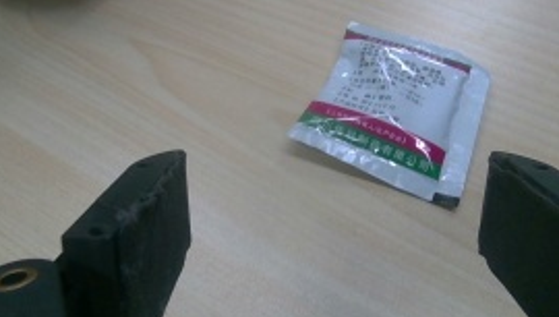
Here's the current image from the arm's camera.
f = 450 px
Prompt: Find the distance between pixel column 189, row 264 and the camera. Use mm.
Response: 153 mm

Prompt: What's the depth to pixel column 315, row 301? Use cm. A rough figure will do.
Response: 15 cm

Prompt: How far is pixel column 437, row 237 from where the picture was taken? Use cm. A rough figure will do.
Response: 16 cm

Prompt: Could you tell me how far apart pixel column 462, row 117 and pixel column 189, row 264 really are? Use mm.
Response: 123 mm

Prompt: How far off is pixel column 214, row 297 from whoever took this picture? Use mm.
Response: 147 mm

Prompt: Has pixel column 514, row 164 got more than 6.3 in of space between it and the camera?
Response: no

